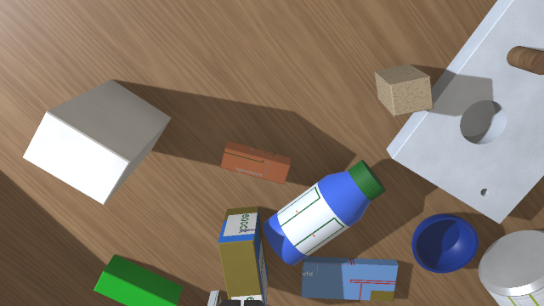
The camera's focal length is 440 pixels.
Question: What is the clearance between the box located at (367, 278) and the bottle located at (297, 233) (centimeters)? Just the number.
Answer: 1.4

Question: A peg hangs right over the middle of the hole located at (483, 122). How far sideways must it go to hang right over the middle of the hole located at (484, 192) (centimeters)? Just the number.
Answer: 5.6

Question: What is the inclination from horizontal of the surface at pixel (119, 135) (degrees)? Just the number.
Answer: 90

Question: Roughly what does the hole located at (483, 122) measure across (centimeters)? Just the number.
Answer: 3.3

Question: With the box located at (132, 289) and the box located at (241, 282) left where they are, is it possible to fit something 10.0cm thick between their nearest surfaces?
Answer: No

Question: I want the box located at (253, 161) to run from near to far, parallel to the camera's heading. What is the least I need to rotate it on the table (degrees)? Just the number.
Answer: 79

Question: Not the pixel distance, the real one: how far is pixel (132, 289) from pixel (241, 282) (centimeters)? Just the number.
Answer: 10.5

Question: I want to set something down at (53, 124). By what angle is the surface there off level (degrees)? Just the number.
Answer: 0

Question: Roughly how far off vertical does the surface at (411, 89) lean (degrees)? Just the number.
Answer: 90

